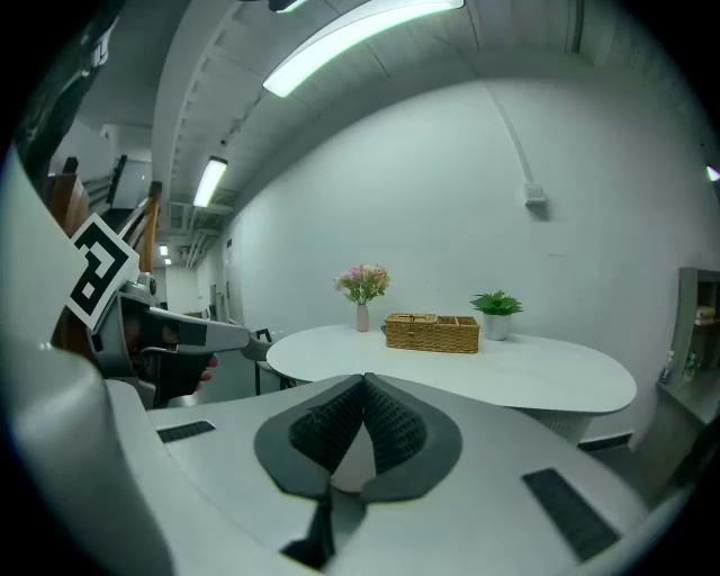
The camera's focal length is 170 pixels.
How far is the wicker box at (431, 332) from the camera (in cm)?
56.1
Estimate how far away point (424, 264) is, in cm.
84.1
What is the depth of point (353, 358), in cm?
52.8
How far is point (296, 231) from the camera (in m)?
1.435
